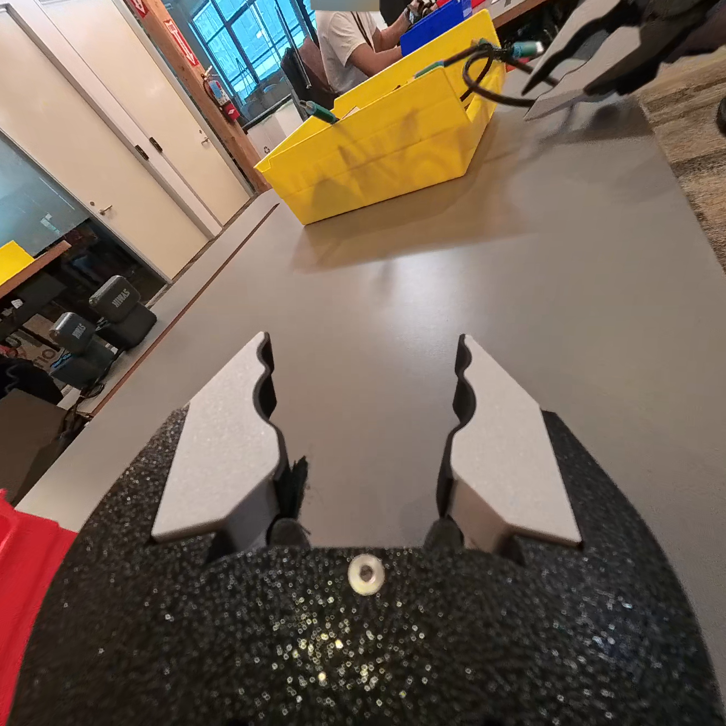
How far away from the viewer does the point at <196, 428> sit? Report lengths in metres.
0.081 meters
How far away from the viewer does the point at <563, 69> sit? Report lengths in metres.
0.407 meters
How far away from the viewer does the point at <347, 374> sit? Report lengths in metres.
0.229 meters
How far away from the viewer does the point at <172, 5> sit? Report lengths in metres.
3.838 meters
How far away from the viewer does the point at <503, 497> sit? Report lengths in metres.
0.066 meters
